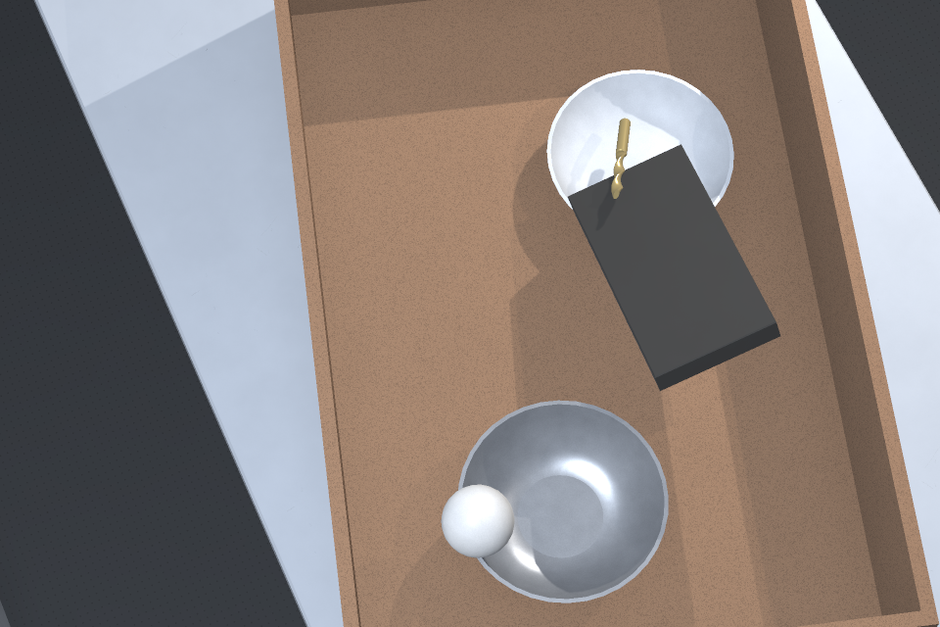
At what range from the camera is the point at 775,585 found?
160.6 centimetres

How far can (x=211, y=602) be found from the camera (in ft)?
8.029

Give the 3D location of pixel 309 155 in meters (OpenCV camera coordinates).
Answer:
(-0.127, -0.126, 1.734)

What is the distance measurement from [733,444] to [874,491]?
0.122 meters

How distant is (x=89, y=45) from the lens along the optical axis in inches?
69.80

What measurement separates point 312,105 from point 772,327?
42.9 centimetres

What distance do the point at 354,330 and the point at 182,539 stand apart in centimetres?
86.5

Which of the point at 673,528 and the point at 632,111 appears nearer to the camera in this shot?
the point at 673,528

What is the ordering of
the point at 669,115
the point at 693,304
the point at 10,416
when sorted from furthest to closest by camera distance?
the point at 10,416, the point at 669,115, the point at 693,304

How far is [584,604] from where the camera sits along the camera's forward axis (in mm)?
1599

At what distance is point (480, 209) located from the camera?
171.7 cm

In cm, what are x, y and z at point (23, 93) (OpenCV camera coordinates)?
(-55.0, -27.1, 268.5)

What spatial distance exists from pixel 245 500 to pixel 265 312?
83.9 cm

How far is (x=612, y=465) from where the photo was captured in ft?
5.329

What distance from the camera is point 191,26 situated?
178.0 cm

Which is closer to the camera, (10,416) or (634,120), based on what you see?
(634,120)

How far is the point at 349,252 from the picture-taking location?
1703mm
